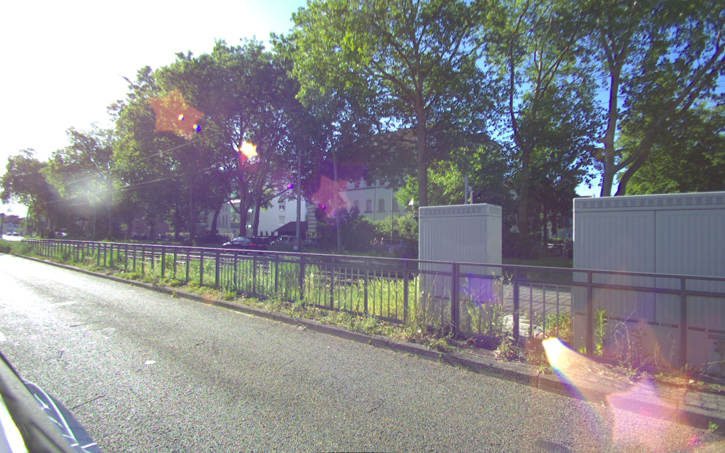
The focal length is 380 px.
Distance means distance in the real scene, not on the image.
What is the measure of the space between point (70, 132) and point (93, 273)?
5740cm

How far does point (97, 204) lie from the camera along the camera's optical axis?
6991cm

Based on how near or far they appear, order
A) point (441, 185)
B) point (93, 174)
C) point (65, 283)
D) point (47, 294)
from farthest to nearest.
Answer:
point (93, 174), point (441, 185), point (65, 283), point (47, 294)

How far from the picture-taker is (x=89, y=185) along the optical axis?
70.1 metres

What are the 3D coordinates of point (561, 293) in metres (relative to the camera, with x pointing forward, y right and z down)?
(9.52, 5.17, 1.68)

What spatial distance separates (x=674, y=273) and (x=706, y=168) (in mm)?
38503

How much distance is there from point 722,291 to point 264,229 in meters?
71.5

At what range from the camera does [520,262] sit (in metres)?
4.08

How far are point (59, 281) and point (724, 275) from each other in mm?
14475

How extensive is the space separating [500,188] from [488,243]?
34407 mm

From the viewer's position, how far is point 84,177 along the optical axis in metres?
64.2

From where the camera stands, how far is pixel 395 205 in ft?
164

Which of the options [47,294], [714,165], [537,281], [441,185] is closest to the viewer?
[537,281]

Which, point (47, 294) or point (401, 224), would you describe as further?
point (401, 224)

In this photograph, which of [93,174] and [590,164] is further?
[93,174]

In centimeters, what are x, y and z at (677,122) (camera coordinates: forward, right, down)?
(1720, 1463, -457)

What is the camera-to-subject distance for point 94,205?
232 ft

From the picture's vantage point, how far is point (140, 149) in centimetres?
3280

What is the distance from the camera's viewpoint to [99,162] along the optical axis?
56.3m

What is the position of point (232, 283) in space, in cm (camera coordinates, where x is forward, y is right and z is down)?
(849, -280, 127)

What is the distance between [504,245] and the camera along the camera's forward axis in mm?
4937

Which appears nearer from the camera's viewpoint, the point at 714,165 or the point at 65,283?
the point at 65,283

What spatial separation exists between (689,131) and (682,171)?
3.30 m
